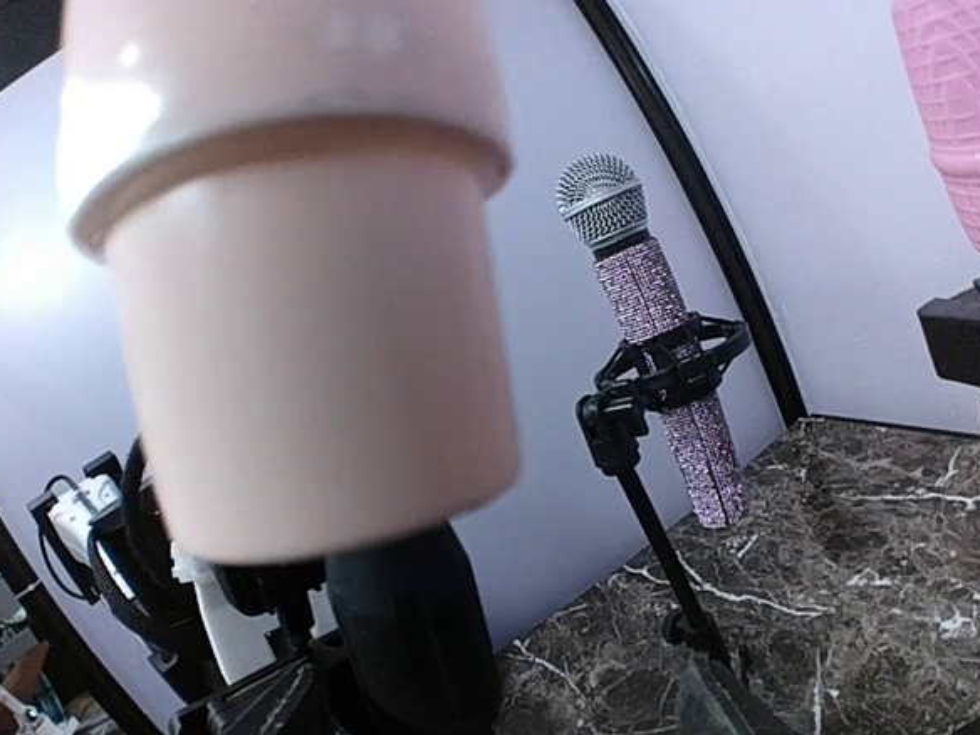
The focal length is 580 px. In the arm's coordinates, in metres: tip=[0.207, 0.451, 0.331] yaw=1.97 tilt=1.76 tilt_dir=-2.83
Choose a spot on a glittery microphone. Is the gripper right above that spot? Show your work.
Glittery microphone: at (598, 192)
Where the gripper would land: (505, 696)
Offset right in the picture ~ 0.096 m
Offset up in the picture ~ 0.234 m
Picture right, in the arm's axes = (cos(yaw), sin(yaw)) = (cos(1.97), sin(1.97)) = (-0.389, 0.921)
Picture up, in the arm's axes = (-sin(yaw), cos(yaw)) = (-0.921, -0.389)
Move = offset right * picture right + offset up * picture up = 0.096 * (-0.389, 0.921) + 0.234 * (-0.921, -0.389) = (-0.253, -0.003) m
Goal = tip + move = (0.207, 0.451) + (-0.253, -0.003) = (-0.046, 0.448) m
Distance to move = sqrt((-0.253)**2 + (-0.003)**2) = 0.253 m
Lined up (within 0.02 m)? 0.253 >= 0.02, so no
